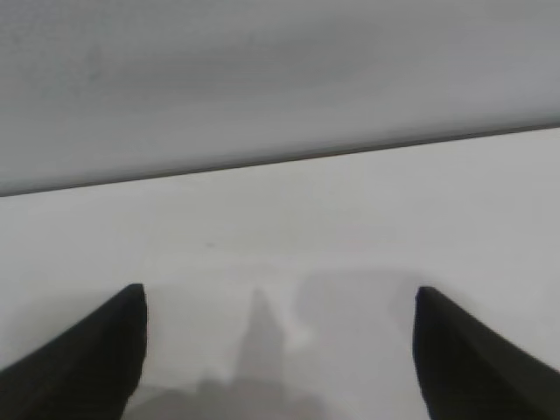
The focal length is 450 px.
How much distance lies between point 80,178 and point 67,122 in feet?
0.233

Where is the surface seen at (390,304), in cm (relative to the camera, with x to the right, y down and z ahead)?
(6.0, 5.8, 25.2)

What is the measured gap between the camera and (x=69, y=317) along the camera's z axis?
293mm

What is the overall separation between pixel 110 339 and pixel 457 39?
259 millimetres

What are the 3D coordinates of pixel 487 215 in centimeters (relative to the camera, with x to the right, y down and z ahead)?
(11.8, 0.9, 26.1)

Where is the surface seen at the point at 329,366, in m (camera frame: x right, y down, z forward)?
(0.025, 0.091, 0.247)

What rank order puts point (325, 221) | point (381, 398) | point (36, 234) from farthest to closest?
point (36, 234)
point (325, 221)
point (381, 398)

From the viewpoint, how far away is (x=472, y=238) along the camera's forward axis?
0.838 feet

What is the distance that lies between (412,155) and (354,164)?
0.037 metres

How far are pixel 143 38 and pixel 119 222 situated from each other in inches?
5.09

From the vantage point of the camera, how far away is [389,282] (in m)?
0.256

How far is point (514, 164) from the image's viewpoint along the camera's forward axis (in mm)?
274

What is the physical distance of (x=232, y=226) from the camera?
11.76 inches

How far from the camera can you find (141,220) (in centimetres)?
31.9

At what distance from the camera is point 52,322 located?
0.967 feet

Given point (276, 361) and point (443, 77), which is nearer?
point (276, 361)

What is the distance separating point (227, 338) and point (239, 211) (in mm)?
83

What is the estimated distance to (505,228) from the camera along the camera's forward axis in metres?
0.254

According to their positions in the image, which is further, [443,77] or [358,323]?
[443,77]

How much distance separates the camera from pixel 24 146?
368 millimetres

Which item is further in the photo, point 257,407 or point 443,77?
point 443,77

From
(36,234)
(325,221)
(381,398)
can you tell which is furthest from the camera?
(36,234)

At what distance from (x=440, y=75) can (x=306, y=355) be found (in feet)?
0.643
